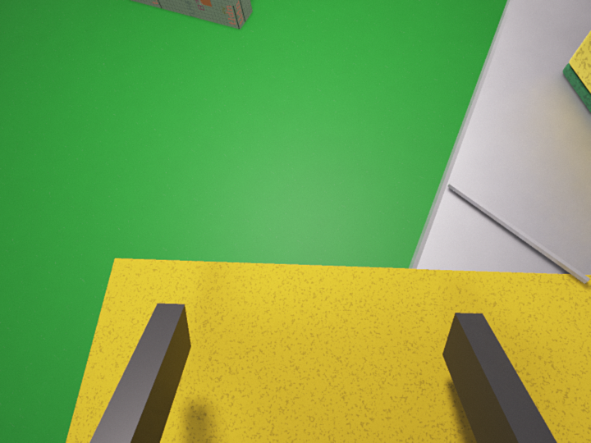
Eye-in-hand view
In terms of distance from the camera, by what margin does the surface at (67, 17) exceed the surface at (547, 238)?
Roughly 54.1 in.
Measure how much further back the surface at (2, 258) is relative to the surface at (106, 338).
Roughly 37.4 in.
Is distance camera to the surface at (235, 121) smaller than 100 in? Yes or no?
Yes.
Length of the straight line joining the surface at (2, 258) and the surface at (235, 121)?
Roughly 31.8 in.
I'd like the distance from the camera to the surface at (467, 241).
Roughly 7.5 in.
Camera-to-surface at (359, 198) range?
Roughly 43.7 in.
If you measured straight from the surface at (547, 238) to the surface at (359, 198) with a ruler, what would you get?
Roughly 36.5 in.
